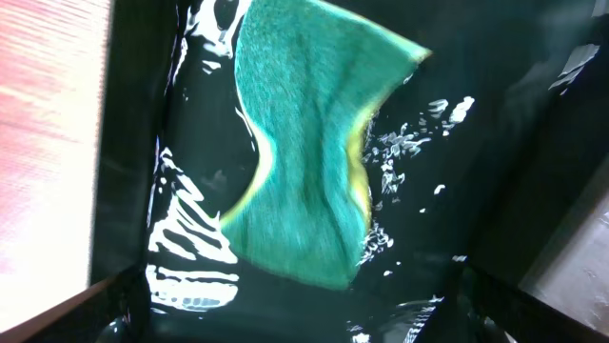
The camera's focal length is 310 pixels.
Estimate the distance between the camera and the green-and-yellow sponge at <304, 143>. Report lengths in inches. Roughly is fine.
5 inches
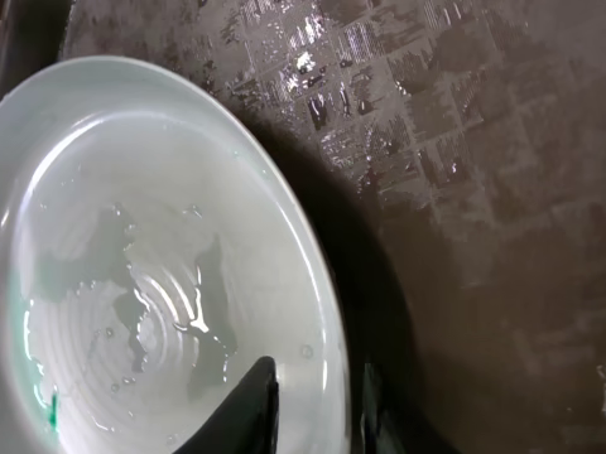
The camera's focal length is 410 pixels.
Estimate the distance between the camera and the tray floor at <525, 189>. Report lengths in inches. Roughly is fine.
4 inches
